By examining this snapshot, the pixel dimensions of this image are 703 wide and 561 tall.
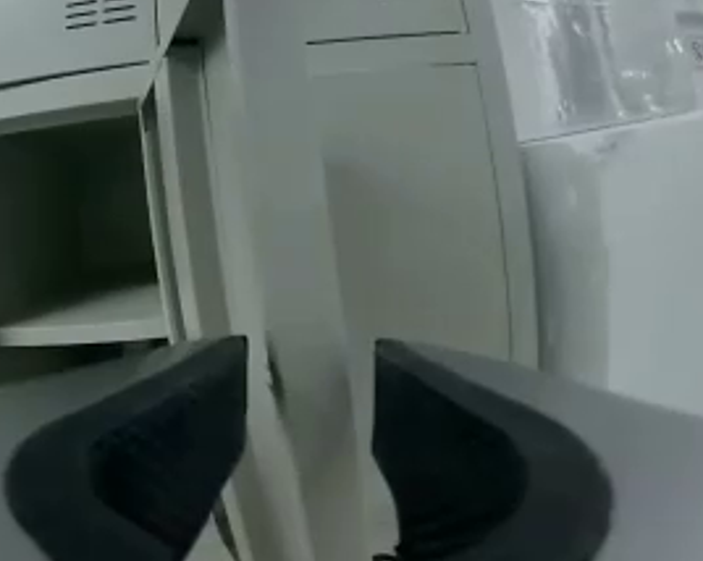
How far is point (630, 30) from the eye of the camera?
0.464 m

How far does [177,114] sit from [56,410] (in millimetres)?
134

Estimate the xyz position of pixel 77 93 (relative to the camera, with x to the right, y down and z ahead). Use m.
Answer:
(-0.237, -0.148, 0.266)

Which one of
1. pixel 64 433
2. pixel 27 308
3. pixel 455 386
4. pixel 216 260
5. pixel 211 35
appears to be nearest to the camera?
pixel 64 433

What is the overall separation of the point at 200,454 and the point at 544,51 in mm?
563

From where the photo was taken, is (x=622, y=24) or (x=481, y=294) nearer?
(x=481, y=294)

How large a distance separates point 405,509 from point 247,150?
0.330 feet

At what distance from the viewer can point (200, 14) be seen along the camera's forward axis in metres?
0.117

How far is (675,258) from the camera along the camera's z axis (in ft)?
1.219

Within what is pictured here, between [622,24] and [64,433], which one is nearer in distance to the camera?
[64,433]

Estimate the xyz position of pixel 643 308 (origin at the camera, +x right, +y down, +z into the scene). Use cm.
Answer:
(29.6, 4.4, 37.4)

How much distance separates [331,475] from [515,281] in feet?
1.030

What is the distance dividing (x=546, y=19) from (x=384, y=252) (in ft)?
1.315

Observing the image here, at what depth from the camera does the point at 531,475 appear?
0.193 ft

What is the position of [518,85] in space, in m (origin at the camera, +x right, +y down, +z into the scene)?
(0.219, -0.234, 0.444)

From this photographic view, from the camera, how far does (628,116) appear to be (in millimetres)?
494

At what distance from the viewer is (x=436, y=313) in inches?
14.57

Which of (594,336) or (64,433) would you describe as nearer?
(64,433)

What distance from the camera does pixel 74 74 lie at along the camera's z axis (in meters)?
0.262

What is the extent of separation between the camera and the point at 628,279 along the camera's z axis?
36.1cm

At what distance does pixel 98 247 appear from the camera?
67.5cm

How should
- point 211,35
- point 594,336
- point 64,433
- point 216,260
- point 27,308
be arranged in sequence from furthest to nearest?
1. point 27,308
2. point 594,336
3. point 216,260
4. point 211,35
5. point 64,433
